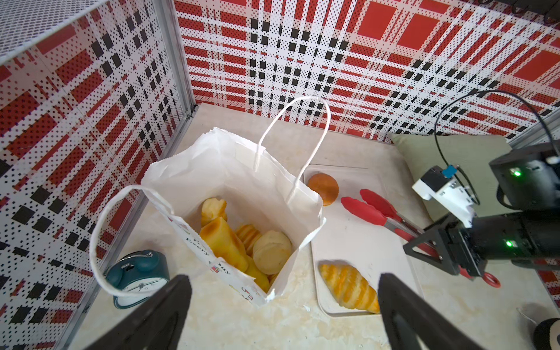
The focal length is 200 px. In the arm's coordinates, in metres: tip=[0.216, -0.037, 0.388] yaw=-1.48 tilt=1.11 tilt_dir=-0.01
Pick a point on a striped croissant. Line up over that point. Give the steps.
Striped croissant: at (348, 286)
Where the gripper would land: (248, 315)
Gap right in the image ≈ 0.204 m
Gap up in the image ≈ 0.047 m
Image right, in the arm's axes = (cos(yaw), sin(yaw)) = (cos(-1.48), sin(-1.48)) = (0.091, -0.996)
Image up, in the arm's axes = (-sin(yaw), cos(yaw)) = (0.996, 0.091)
Move = gap right × image right + gap up × image up = 0.204 × (0.091, -0.996) + 0.047 × (0.996, 0.091) = (0.065, -0.199) m
New position = tip + move = (0.216, -0.037) + (0.065, -0.199) = (0.281, -0.236) m
Length of the move = √(0.065² + (-0.199)²) = 0.209 m
Lined up already (within 0.02 m)? 0.209 ≥ 0.02, so no
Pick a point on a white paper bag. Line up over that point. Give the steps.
White paper bag: at (242, 169)
Where the gripper would land: (248, 315)
Gap right in the image ≈ -0.037 m
Gap up in the image ≈ 0.192 m
Image right, in the arm's axes = (cos(yaw), sin(yaw)) = (cos(-1.48), sin(-1.48)) = (0.091, -0.996)
Image up, in the arm's axes = (-sin(yaw), cos(yaw)) = (0.996, 0.091)
Move = gap right × image right + gap up × image up = -0.037 × (0.091, -0.996) + 0.192 × (0.996, 0.091) = (0.188, 0.054) m
New position = tip + move = (0.216, -0.037) + (0.188, 0.054) = (0.404, 0.017) m
Length of the move = √(0.188² + 0.054²) = 0.196 m
Lined up already (within 0.02 m)? 0.196 ≥ 0.02, so no
